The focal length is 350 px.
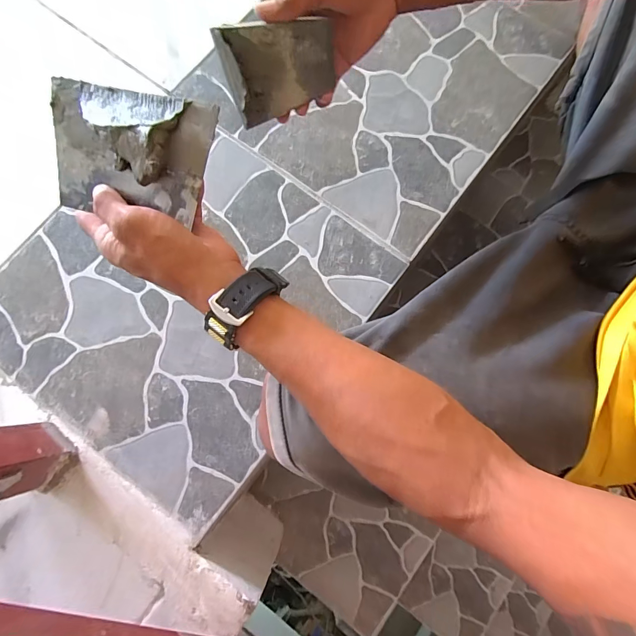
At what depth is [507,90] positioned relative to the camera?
19.22 inches

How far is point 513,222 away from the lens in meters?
0.683

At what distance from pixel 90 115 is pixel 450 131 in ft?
1.369

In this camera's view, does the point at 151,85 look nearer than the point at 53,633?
No

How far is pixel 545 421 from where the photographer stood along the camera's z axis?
12.24 inches

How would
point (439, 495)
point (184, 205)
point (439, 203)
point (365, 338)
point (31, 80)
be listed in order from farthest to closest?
point (31, 80) > point (439, 203) > point (365, 338) > point (184, 205) > point (439, 495)

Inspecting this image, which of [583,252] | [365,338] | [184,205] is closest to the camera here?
[184,205]

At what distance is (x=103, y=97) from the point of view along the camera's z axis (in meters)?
0.261

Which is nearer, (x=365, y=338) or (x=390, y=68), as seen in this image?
(x=365, y=338)

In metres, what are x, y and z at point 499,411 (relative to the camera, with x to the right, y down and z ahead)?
(0.152, 0.079, 0.298)

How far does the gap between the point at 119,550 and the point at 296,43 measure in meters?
0.533

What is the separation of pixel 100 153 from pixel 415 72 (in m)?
0.430

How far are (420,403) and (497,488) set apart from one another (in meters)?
0.066

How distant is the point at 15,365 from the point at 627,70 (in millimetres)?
758

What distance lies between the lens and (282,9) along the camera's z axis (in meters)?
0.299

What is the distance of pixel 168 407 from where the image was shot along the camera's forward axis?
0.407 meters

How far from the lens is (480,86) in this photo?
19.18 inches

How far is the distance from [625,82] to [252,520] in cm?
72.0

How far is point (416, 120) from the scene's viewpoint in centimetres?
47.8

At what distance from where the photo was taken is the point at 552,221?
0.371 m

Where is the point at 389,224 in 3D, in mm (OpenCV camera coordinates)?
(91, -119, 450)

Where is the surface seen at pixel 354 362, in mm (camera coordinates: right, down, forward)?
(26, 32, 254)

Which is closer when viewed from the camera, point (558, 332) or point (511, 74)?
point (558, 332)
